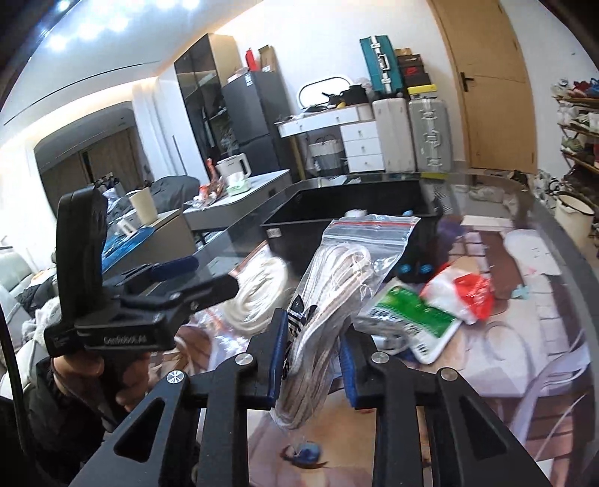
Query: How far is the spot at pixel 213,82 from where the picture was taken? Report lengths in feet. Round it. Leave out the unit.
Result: 7
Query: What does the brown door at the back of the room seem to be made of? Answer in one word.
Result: Wood
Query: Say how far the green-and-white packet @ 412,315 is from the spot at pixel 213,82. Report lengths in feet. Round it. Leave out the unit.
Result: 11
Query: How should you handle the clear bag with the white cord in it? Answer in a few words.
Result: Grip it gently but securely.
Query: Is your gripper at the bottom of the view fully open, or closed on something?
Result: It is closed on something.
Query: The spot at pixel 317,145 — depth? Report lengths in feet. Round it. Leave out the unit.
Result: 7
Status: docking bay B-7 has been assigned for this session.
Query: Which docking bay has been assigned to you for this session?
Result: The assigned docking bay is B-7.
